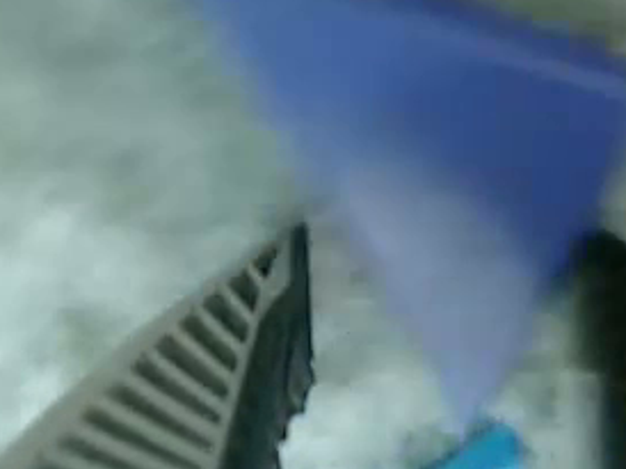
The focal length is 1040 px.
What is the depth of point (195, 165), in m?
0.110
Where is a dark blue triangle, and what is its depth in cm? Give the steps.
Position in the image: (464, 131)
Endpoints: (309, 175), (544, 30)
Size in the image = √((544 − 309)² + (175 − 30)²) = 276 px
Physical size ≈ 2.7 cm
Distance from the camera = focal length × physical size / size in the image = 1040 × 2.7 / 276 = 10.2 cm
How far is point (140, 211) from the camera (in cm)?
11.2
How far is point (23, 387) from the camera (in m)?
0.123
